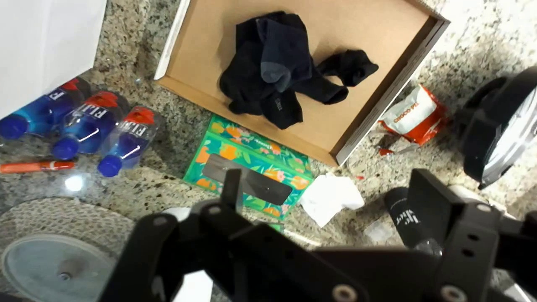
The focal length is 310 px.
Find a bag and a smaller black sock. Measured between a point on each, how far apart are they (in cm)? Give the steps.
Bag: at (46, 45), depth: about 40.4 cm
Smaller black sock: at (352, 69), depth: about 53.8 cm
Difference in the image plane: about 43.7 cm
Depth difference = 53.8 - 40.4 = 13.4 cm
Straight-line distance = sqrt(difference in the image plane^2 + depth difference^2) = sqrt(43.7^2 + 13.4^2) = 45.7 cm
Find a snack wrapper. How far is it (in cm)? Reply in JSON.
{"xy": [415, 115], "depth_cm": 59.8}
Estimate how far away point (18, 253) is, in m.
0.61
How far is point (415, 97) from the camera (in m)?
0.59
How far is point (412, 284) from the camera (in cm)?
8.2
